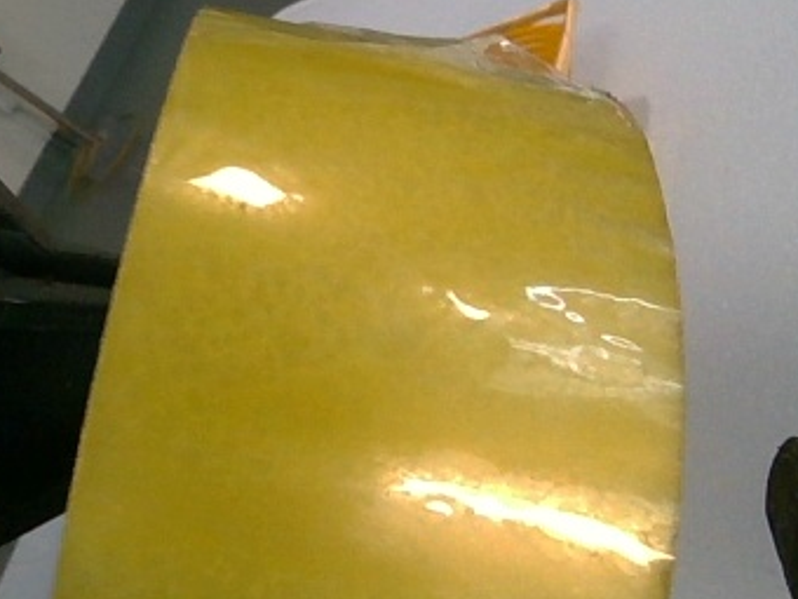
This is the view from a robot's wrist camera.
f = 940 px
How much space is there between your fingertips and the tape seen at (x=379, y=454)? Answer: ~2.8 cm.
